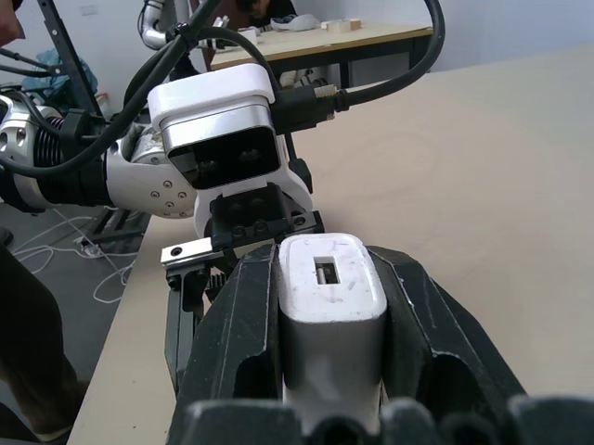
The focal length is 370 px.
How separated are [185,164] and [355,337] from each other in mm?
103

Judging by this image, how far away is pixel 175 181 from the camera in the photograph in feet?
0.831

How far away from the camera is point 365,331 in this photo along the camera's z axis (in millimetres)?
70

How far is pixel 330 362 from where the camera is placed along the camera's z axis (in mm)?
73

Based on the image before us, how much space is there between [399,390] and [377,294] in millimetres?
18

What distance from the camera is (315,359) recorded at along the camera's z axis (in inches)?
2.87

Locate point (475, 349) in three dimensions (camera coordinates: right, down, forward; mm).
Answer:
(30, 21, 60)

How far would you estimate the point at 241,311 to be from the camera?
65 mm

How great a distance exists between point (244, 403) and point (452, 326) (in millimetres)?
37

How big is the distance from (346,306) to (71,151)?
0.232 metres

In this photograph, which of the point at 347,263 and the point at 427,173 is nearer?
the point at 347,263

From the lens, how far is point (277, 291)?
0.075m

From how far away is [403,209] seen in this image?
29.9 cm

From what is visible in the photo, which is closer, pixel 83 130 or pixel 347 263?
pixel 347 263

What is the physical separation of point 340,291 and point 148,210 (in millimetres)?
228

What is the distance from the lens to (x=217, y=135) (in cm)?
13.1

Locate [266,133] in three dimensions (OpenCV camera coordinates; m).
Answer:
(-0.010, -0.034, 0.139)

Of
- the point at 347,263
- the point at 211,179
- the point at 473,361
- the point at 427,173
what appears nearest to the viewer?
the point at 473,361

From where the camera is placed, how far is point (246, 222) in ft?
0.580

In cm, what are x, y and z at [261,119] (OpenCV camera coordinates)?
(-1.1, -3.8, 13.4)

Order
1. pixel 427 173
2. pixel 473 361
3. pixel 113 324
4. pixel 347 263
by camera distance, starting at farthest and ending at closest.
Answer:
pixel 427 173, pixel 113 324, pixel 347 263, pixel 473 361

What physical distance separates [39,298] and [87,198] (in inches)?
24.38
